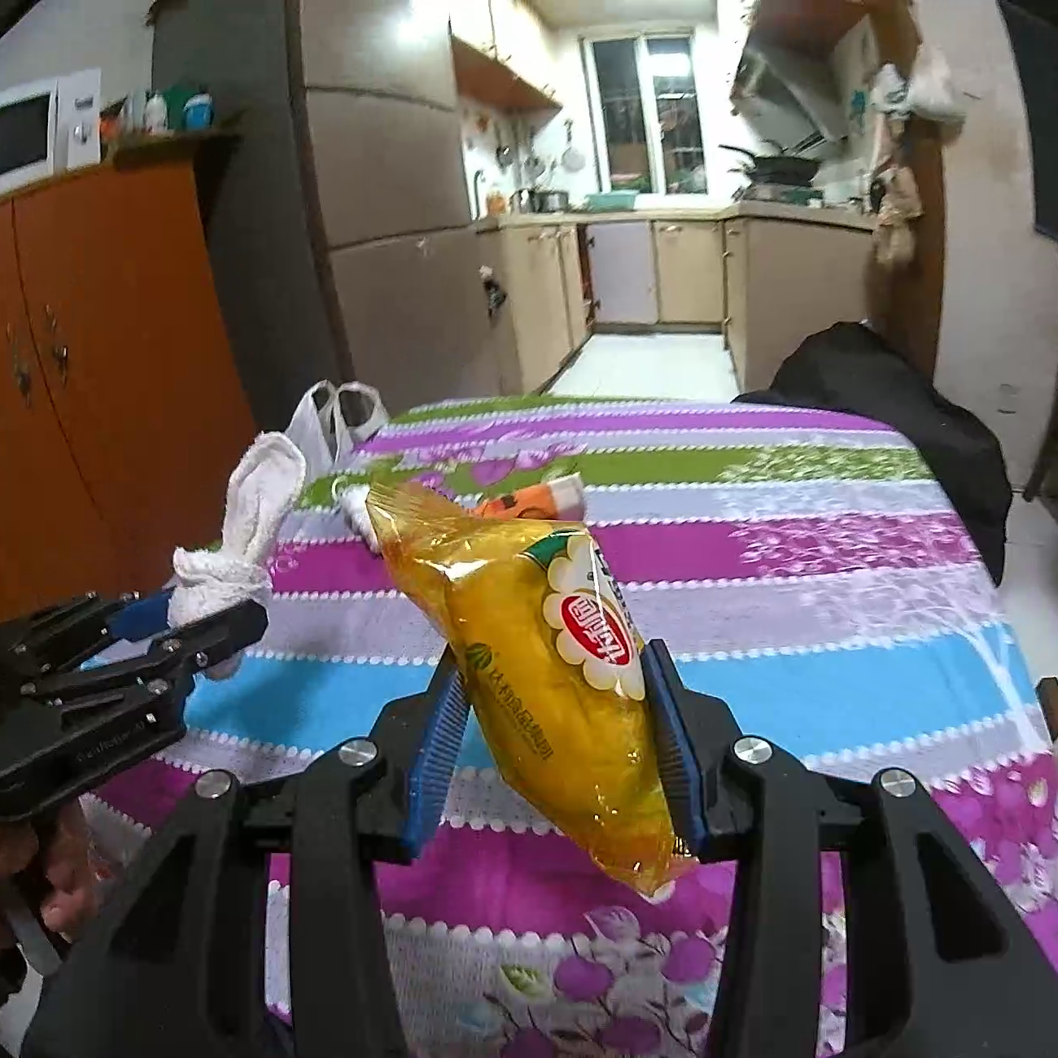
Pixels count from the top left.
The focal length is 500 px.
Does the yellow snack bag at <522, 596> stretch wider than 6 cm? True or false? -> False
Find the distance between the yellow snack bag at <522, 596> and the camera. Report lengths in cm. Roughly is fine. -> 11
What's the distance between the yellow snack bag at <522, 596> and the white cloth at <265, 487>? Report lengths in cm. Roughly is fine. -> 14
